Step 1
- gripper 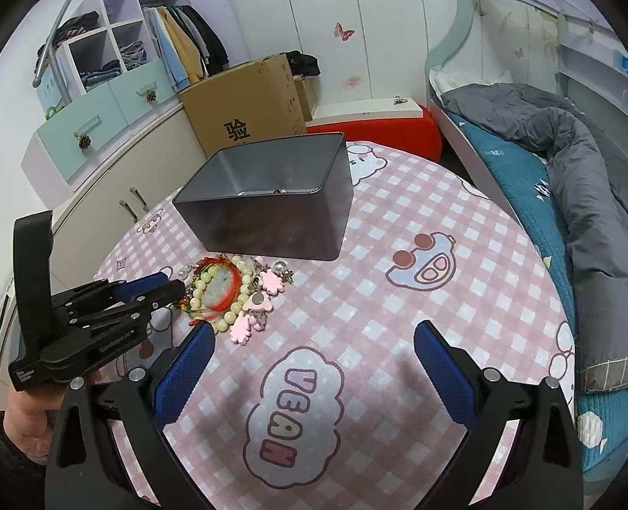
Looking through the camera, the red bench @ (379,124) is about 1183 mm away.
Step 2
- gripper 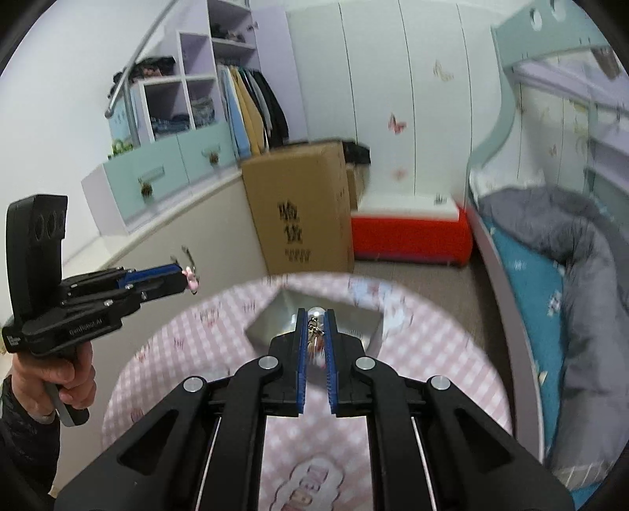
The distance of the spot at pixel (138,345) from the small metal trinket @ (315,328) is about 854 mm.
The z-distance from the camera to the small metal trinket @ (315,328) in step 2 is 124 mm.
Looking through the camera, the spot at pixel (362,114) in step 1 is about 1215 mm away.
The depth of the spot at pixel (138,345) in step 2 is 645 mm.
